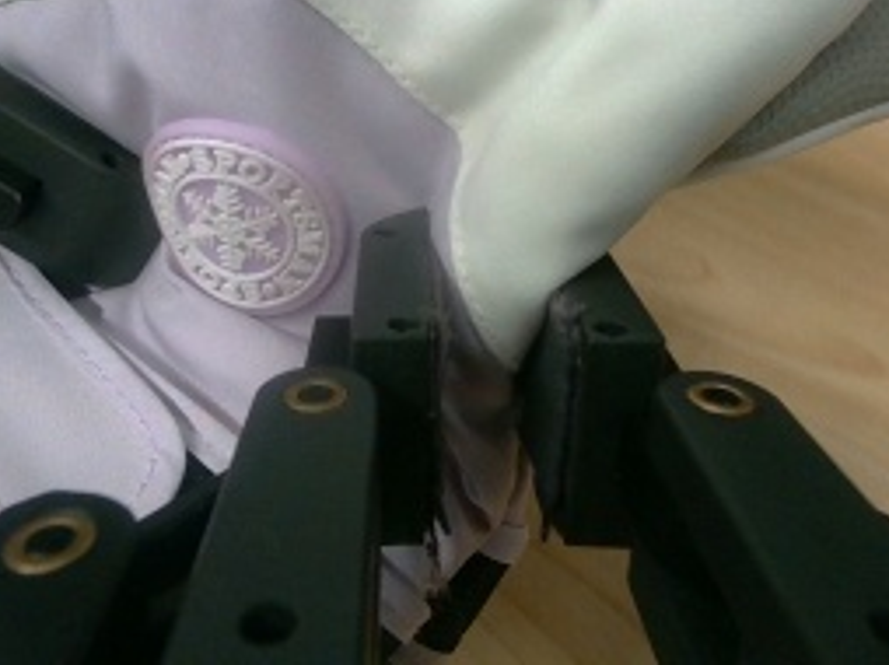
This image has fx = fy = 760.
the round emblem width (real) - 3 centimeters.
the round emblem depth value - 9 centimeters.
